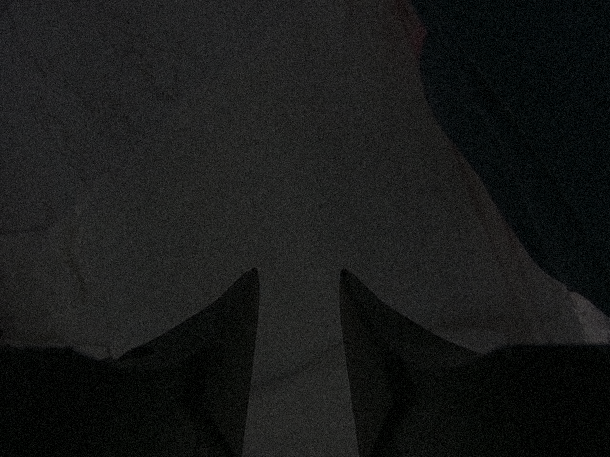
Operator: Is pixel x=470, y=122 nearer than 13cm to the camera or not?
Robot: No.
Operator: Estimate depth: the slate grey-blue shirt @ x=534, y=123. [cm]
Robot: Roughly 14.3cm.
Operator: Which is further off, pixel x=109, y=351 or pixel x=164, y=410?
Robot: Pixel x=109, y=351.
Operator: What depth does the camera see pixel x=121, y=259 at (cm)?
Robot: Roughly 38.7cm.
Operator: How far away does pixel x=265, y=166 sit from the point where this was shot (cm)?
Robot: Roughly 28.9cm.
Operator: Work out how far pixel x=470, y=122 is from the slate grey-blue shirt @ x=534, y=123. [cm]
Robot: Roughly 3.6cm.
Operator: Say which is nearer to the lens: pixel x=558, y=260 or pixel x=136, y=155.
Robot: Pixel x=558, y=260.
